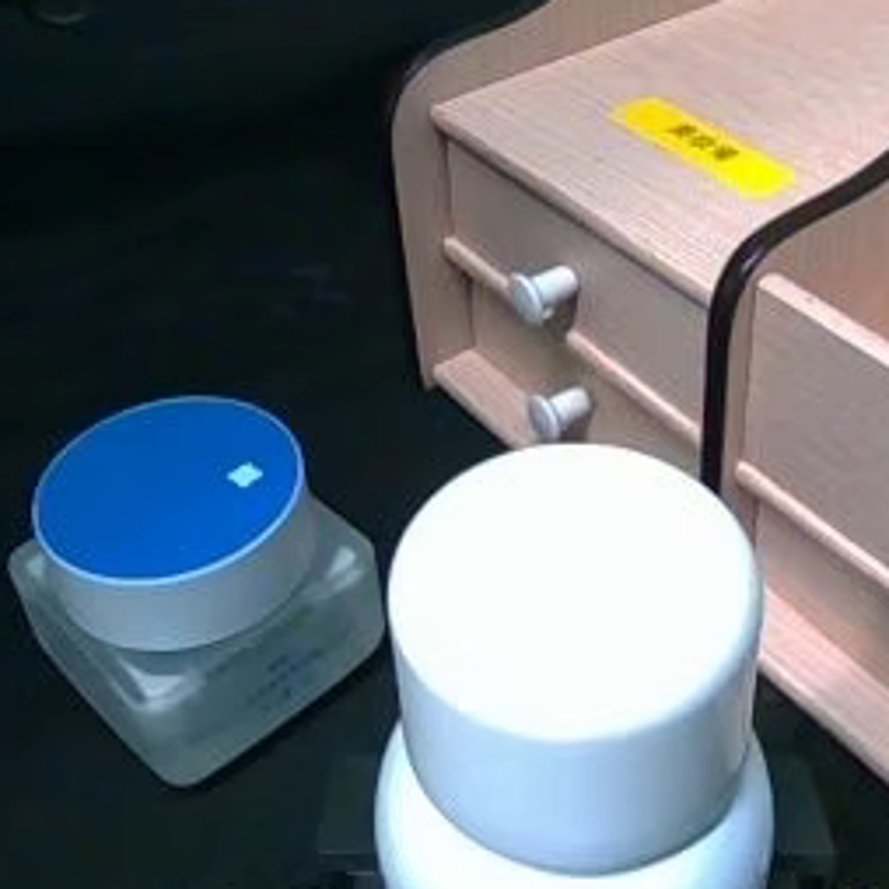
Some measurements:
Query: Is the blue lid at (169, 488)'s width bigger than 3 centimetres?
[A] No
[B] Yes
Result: [B]
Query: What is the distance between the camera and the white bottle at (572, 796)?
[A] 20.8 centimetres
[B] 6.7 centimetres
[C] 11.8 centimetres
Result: [C]
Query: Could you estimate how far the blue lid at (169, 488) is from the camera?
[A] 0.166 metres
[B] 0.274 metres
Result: [B]
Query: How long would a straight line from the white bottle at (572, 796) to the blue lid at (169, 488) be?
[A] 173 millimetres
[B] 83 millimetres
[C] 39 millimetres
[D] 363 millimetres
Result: [A]
